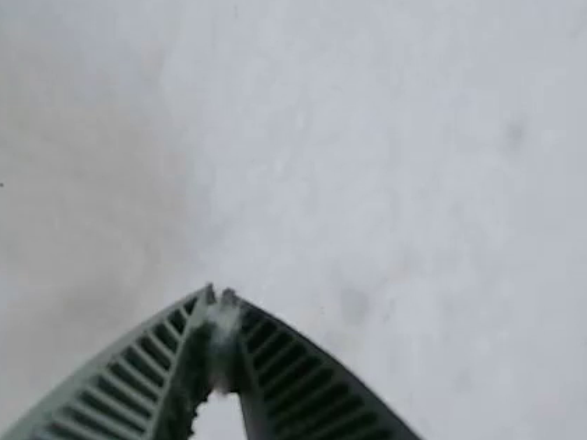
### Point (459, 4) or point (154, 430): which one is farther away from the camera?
point (459, 4)

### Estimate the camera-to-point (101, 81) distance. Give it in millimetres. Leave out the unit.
145

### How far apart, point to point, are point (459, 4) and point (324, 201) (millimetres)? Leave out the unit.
58

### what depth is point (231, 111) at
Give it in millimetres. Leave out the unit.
148

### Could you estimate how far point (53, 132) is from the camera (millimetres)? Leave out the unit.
143

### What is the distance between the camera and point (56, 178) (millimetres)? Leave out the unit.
144

